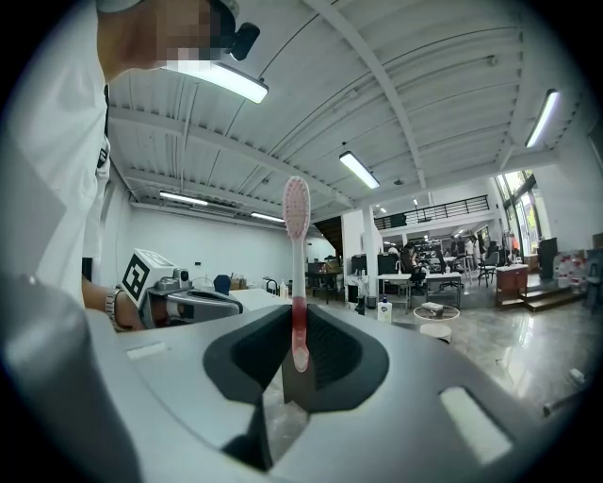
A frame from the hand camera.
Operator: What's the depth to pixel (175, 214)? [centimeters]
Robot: About 353.4cm.
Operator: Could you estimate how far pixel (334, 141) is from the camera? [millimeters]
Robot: About 1826mm.
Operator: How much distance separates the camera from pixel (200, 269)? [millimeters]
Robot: About 3828mm.
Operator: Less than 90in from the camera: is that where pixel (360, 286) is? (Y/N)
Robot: N.
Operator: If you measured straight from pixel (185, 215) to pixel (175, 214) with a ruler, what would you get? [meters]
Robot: About 0.302m.
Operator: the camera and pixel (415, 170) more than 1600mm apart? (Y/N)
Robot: Y.
